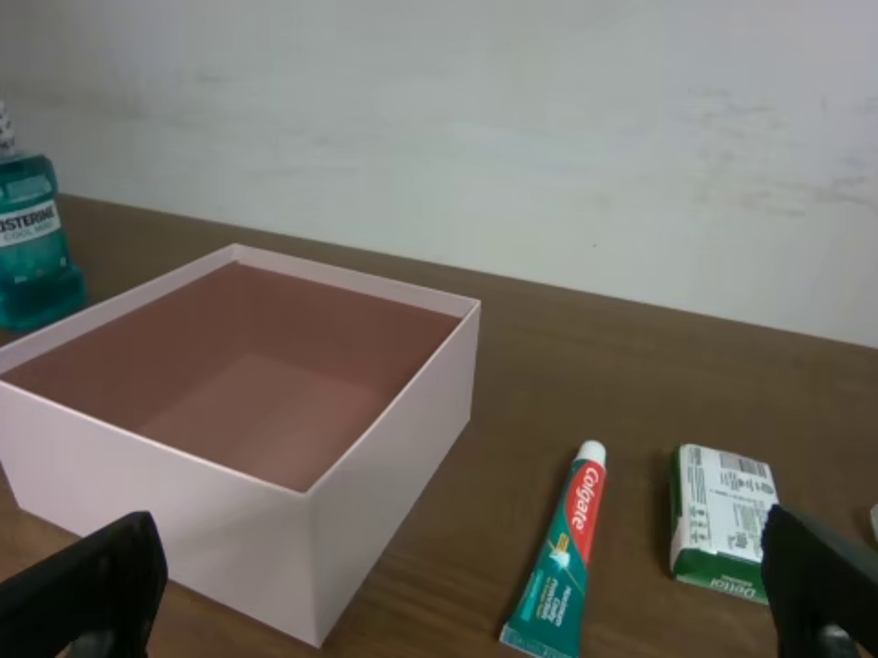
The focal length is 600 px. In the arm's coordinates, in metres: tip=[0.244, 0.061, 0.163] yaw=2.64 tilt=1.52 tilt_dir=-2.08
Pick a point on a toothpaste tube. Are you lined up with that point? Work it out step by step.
Toothpaste tube: pixel (540, 631)
Spot straight below the gripper: below the picture
Gap right in the picture ≈ 0.051 m
Gap up in the picture ≈ 0.102 m
Picture right, in the arm's axes = (cos(yaw), sin(yaw)) = (cos(2.64), sin(2.64)) = (-0.877, 0.481)
Picture up, in the arm's axes = (-sin(yaw), cos(yaw)) = (-0.481, -0.877)
Move = gap right × picture right + gap up × picture up = 0.051 × (-0.877, 0.481) + 0.102 × (-0.481, -0.877) = (-0.094, -0.065) m
New position = tip + move = (0.244, 0.061) + (-0.094, -0.065) = (0.150, -0.004) m
Length of the move = √((-0.094)² + (-0.065)²) = 0.114 m
Lined up (within 0.02 m)? 0.114 ≥ 0.02, so no
